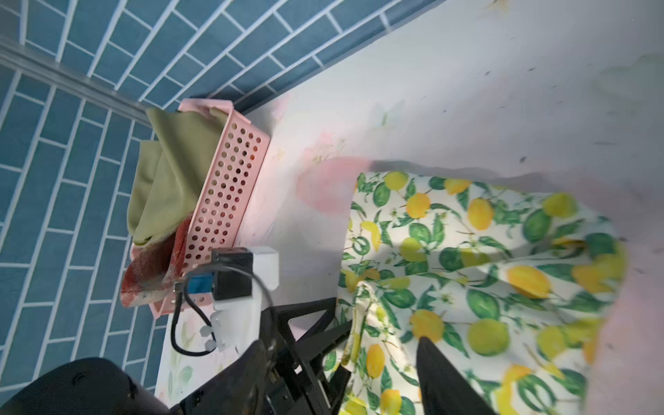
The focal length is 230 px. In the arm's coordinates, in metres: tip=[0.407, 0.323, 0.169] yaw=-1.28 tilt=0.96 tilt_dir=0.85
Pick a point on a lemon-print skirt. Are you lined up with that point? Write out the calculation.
Lemon-print skirt: pixel (476, 265)
Going straight down, the gripper lands at: (425, 322)
Error right in the picture ≈ 0.038 m
Error up in the picture ≈ 0.041 m
Picture right, in the arm's axes = (cos(yaw), sin(yaw)) = (cos(-1.28), sin(-1.28)) = (0.287, -0.958)
Picture up, in the arm's axes = (-sin(yaw), cos(yaw)) = (0.958, 0.287)
Move = error right × picture right + error up × picture up = 0.038 × (0.287, -0.958) + 0.041 × (0.958, 0.287) = (0.050, -0.025) m
Target = tip + move = (0.407, 0.323) + (0.050, -0.025) = (0.457, 0.298) m
Length of the move = √(0.050² + (-0.025)²) = 0.056 m
Lined up (within 0.02 m)? 0.056 ≥ 0.02, so no
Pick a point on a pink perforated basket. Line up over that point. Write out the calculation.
Pink perforated basket: pixel (238, 157)
Going straight down, the gripper lands at: (425, 322)
Error right in the picture ≈ -0.267 m
Error up in the picture ≈ 0.223 m
Picture right, in the arm's axes = (cos(yaw), sin(yaw)) = (cos(-1.28), sin(-1.28)) = (0.287, -0.958)
Picture up, in the arm's axes = (-sin(yaw), cos(yaw)) = (0.958, 0.287)
Move = error right × picture right + error up × picture up = -0.267 × (0.287, -0.958) + 0.223 × (0.958, 0.287) = (0.137, 0.320) m
Target = tip + move = (0.407, 0.323) + (0.137, 0.320) = (0.544, 0.643) m
Length of the move = √(0.137² + 0.320²) = 0.348 m
Lined up to begin with (within 0.02 m)? 0.348 ≥ 0.02, so no
